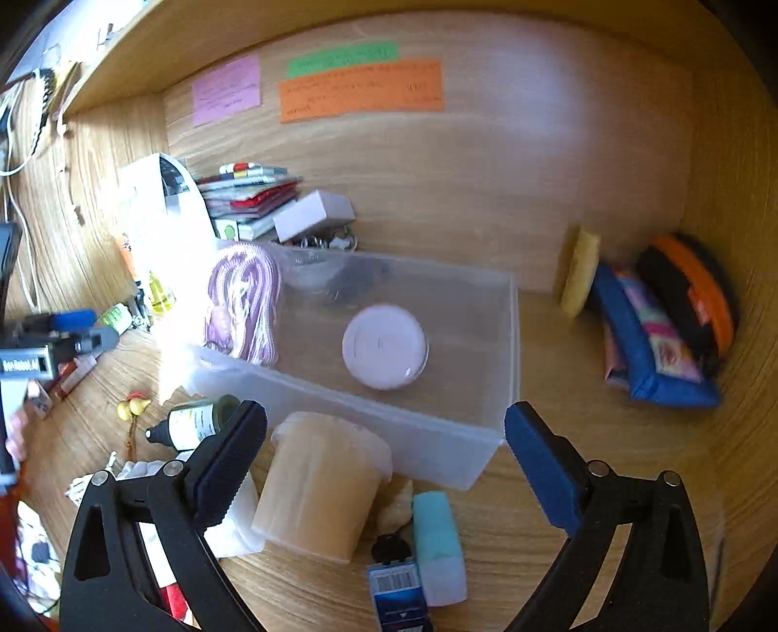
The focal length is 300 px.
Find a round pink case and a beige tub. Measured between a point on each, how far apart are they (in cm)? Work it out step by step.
Round pink case: pixel (384, 345), depth: about 20.9 cm
Beige tub: pixel (320, 486), depth: about 11.9 cm
Offset across the image: about 6.5 cm
Depth offset = 20.9 - 11.9 = 9.0 cm
Total distance = sqrt(offset across the image^2 + depth offset^2) = sqrt(6.5^2 + 9.0^2) = 11.1 cm
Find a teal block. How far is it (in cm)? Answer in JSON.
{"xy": [435, 540], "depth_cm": 13.0}
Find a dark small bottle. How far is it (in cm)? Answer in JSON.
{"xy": [194, 425], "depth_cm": 15.9}
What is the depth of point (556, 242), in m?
0.31
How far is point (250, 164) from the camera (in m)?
0.34
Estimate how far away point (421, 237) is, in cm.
36.3
